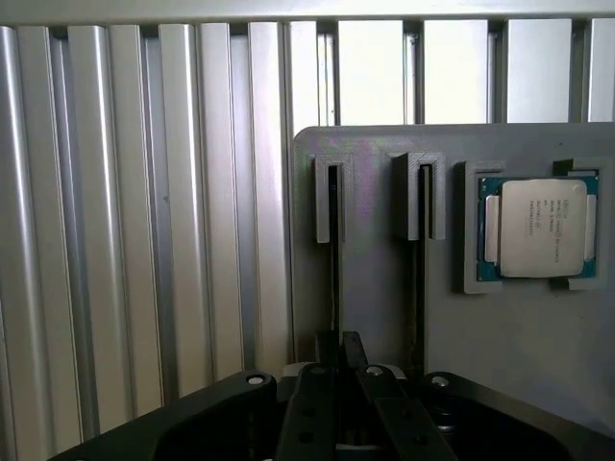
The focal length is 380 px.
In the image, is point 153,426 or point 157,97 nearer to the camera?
point 153,426

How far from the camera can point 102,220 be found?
0.574 ft

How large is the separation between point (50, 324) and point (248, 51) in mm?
158

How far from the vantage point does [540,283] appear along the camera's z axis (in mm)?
175

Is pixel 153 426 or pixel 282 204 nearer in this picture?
pixel 153 426

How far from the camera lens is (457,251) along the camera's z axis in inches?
6.68

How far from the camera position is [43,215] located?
174 millimetres

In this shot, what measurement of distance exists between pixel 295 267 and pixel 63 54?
14.5 centimetres

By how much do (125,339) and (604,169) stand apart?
0.23 metres

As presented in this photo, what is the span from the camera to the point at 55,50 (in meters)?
0.17

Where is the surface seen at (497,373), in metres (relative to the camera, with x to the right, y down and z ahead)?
(0.091, 0.066, 0.178)

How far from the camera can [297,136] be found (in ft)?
0.55

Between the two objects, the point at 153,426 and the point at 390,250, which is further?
the point at 390,250

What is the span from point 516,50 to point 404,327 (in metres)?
0.14

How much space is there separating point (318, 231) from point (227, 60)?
0.09m

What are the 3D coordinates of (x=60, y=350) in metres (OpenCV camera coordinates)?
(-0.118, 0.055, 0.179)

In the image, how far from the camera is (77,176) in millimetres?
175

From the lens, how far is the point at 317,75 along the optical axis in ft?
0.57

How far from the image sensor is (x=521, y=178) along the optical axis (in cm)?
16.0

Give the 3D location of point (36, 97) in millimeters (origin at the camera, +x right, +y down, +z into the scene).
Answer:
(-123, -63, 170)

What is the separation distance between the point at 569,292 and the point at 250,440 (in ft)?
0.53
